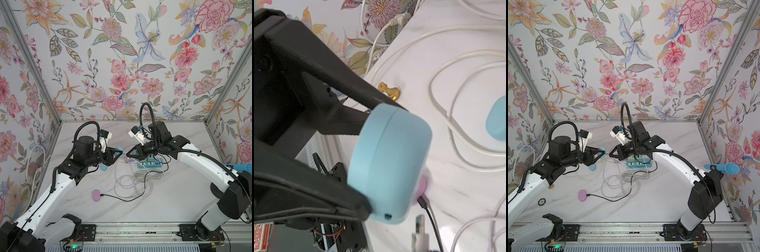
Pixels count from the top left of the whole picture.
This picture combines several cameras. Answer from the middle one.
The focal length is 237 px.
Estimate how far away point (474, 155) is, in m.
0.359
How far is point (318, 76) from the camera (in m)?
0.114
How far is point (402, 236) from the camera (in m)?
0.398
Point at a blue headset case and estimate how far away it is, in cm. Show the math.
Position in the image: (392, 155)
Edge pixels: (371, 216), (404, 110)
Size in pixels = √((404 - 371)² + (216 - 110)²) = 111 px
True size ≈ 4.1 cm
Depth = focal length × true size / size in pixels = 237 × 4.1 / 111 = 8.8 cm
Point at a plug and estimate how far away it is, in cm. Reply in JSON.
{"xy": [419, 229], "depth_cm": 9.5}
